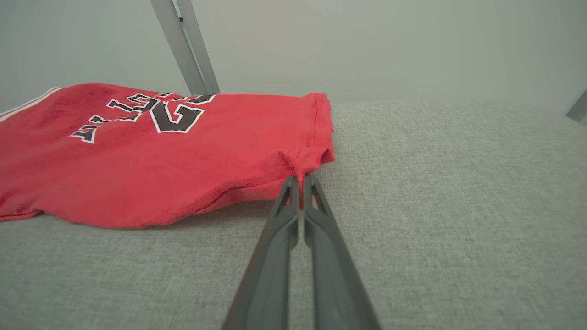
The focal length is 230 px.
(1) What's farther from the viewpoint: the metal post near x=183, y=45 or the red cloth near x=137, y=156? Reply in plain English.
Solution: Of the metal post near x=183, y=45 and the red cloth near x=137, y=156, the more distant from the viewpoint is the metal post.
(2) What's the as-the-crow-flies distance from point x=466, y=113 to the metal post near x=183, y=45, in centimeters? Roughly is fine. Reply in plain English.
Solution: A straight line from point x=466, y=113 to the metal post near x=183, y=45 would be 54 centimeters long.
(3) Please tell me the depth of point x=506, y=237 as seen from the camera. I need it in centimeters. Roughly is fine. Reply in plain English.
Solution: Looking through the camera, point x=506, y=237 is about 13 centimeters away.
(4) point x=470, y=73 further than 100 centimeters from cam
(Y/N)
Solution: N
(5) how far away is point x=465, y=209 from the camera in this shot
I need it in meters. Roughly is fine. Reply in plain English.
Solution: The camera sees point x=465, y=209 at a depth of 0.14 meters.
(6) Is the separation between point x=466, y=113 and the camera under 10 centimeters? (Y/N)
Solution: N
